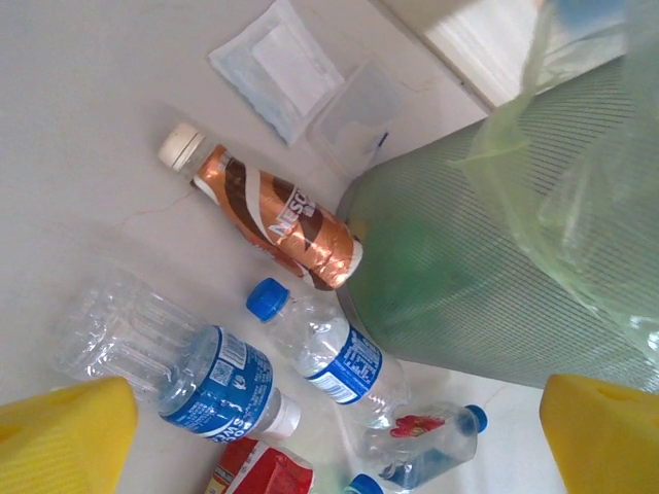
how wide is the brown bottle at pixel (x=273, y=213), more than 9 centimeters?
nope
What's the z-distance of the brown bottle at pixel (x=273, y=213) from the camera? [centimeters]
28.4 centimeters
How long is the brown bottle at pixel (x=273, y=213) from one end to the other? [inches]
6.3 inches
